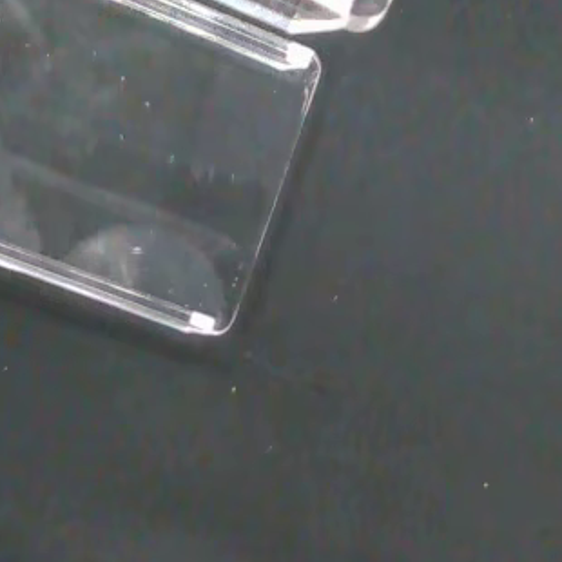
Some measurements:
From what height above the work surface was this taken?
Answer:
32.4 centimetres
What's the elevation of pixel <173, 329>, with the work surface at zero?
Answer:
0.0 centimetres
